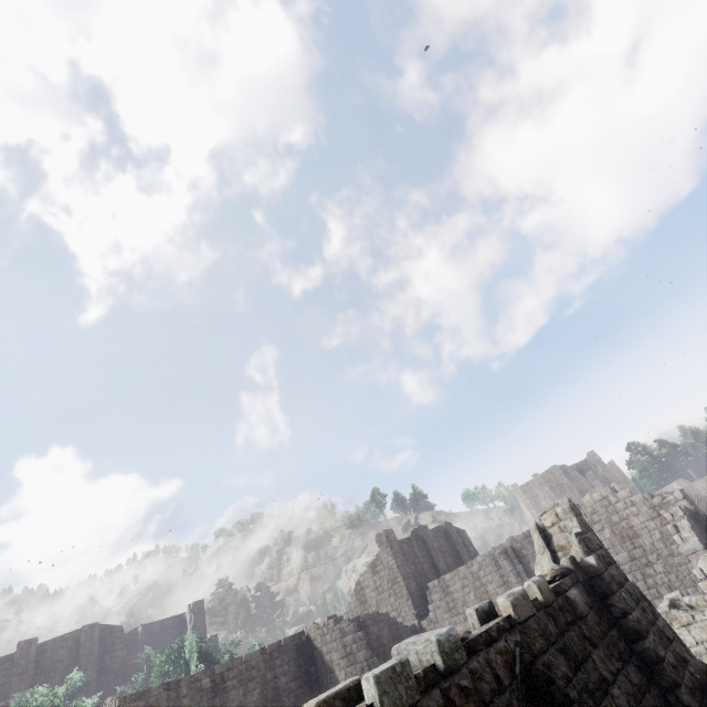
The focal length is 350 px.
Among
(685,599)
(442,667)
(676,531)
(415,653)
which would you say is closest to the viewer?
(442,667)

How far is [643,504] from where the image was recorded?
18625 mm

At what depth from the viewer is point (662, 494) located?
737 inches

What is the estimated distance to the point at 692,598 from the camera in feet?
35.2

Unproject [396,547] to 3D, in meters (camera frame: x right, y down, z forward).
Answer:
(3.66, 16.68, 30.41)

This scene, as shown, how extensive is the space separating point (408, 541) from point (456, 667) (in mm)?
31561

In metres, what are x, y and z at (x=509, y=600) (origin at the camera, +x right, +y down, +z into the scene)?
(2.36, 3.72, 5.33)

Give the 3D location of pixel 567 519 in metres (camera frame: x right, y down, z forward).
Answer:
(5.14, 4.00, 8.51)

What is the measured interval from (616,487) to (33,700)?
81739mm

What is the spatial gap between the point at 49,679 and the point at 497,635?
4285 centimetres

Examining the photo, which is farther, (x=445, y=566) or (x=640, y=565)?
(x=445, y=566)

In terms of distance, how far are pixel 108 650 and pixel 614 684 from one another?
42570 millimetres

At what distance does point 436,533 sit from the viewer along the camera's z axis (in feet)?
116

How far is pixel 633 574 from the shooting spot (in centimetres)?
1830

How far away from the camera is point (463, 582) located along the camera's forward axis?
24.7 metres

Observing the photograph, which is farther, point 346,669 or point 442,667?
point 346,669

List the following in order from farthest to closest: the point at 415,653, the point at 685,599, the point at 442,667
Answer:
the point at 685,599 → the point at 415,653 → the point at 442,667

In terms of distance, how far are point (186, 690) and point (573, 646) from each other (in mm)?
19891

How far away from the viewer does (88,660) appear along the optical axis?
30484 millimetres

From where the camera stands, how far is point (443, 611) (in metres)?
25.4

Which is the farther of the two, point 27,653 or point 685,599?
point 27,653

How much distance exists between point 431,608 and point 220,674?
15.1m

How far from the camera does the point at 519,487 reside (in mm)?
77062
